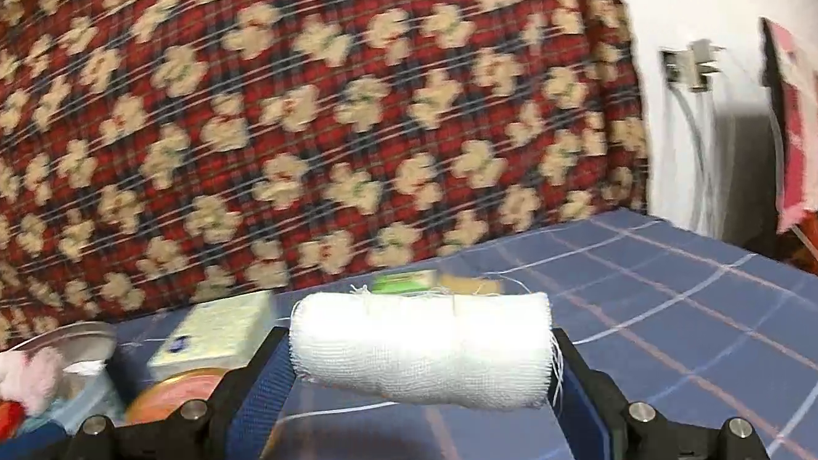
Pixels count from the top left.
1. the white gauze roll, width
Measured across, the white gauze roll comes to 3.3 centimeters.
2. From this vantage point, how far off is the blue checked tablecloth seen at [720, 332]?
The photo places the blue checked tablecloth at a depth of 23.9 centimeters.
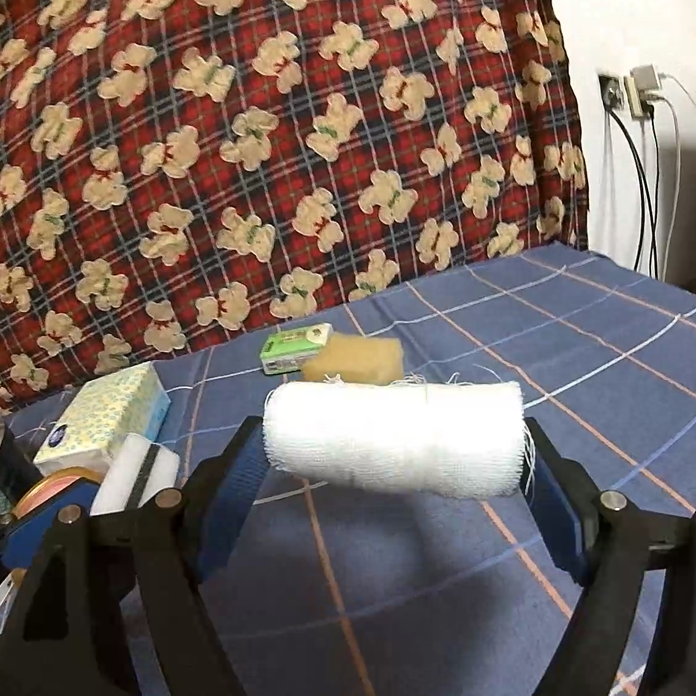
3. From this vantage point, how far off is the white gauze roll?
The photo places the white gauze roll at a depth of 10.0 centimeters.
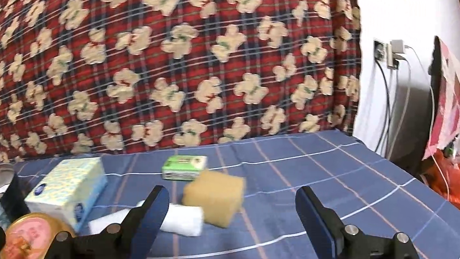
4. From this vantage point, how far off is the white rolled towel?
The photo places the white rolled towel at a depth of 20.0 centimeters.
